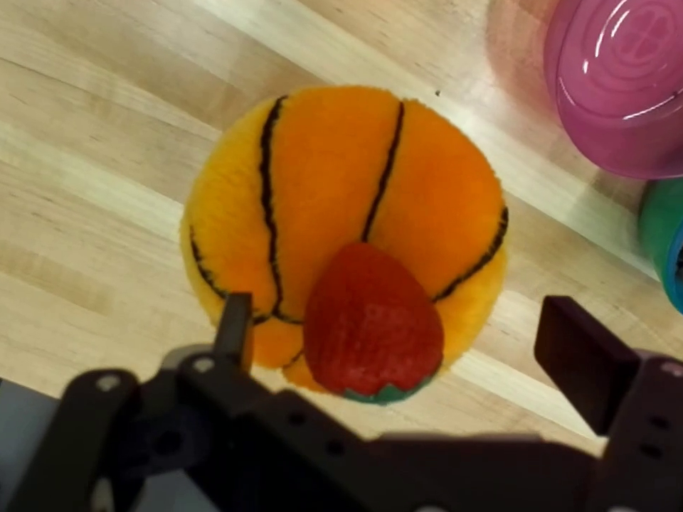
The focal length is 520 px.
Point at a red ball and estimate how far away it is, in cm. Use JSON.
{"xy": [372, 323], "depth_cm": 14.8}
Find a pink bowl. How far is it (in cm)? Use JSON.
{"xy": [642, 85], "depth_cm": 27.5}
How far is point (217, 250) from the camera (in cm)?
18.3
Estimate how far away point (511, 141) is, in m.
0.29
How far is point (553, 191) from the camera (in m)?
0.31
